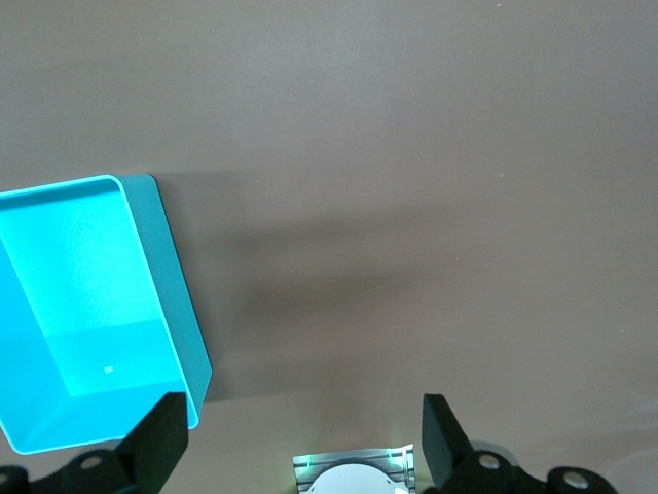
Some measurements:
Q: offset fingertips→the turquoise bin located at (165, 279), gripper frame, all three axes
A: The move is 0.19m to the left, 0.00m up and 0.30m forward.
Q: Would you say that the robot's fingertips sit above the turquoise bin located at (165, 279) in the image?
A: No.
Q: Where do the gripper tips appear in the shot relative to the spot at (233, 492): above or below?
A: The gripper tips appear above the spot at (233, 492) in the shot.
